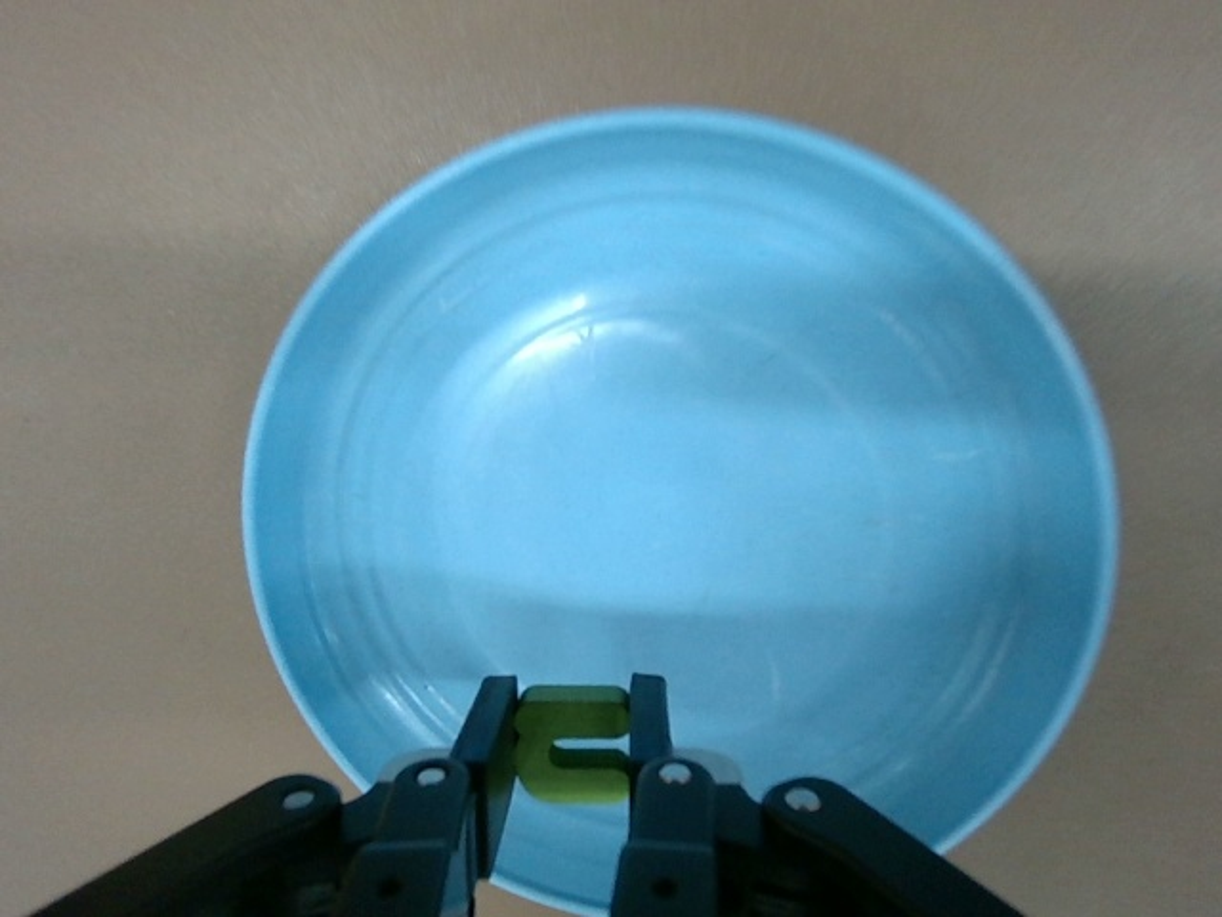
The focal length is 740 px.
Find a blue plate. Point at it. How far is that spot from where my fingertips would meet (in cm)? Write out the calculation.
Where the fingertips would meet: at (570, 746), depth ~ 16.4 cm
Blue plate: at (669, 392), depth ~ 18.2 cm
Forward = object depth - fingertip depth = 18.2 - 16.4 = 1.8 cm
Right of the fingertips ~ 2.3 cm
Down from the fingertips ~ -8.0 cm
Total distance = sqrt(forward**2 + right**2 + down**2) = sqrt(1.8**2 + 2.3**2 + (-8.0)**2) = 8.5 cm
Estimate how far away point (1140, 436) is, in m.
0.18
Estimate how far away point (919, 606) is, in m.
0.19
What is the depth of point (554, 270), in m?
0.17
